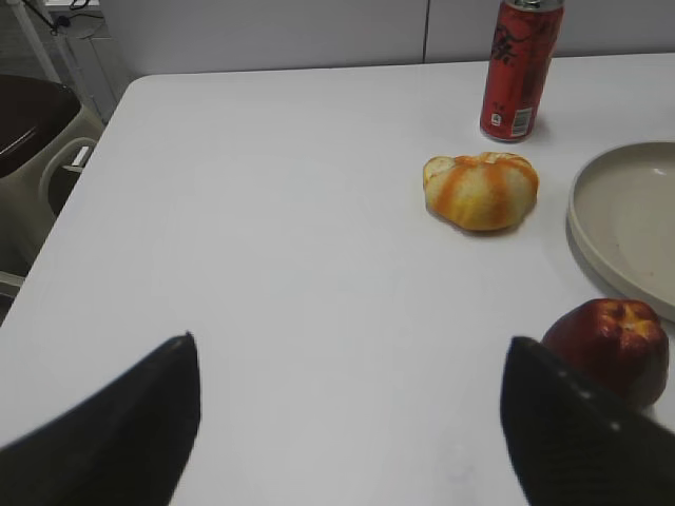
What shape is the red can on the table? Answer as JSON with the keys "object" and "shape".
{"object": "red can", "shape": "cylinder"}
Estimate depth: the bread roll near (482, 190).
447 millimeters from the camera.
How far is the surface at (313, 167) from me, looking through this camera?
That's 552 millimeters.
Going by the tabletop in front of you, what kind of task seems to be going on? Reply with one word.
Tidying
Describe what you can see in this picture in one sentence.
A white table holds a red can, a bread roll, a dark red fruit and a beige plate on its right side, with two dark gripper fingers at the bottom of the view.
